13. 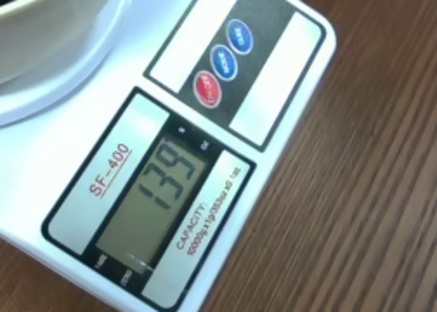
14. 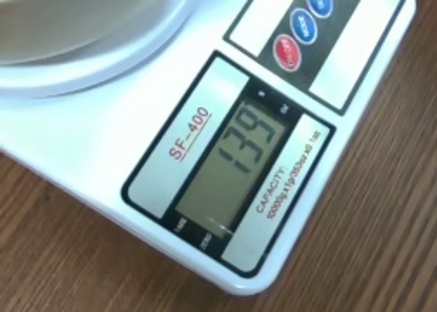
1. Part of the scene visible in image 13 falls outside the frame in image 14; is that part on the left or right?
right
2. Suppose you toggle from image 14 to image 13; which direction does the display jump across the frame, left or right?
left
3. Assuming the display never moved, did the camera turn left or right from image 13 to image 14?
left
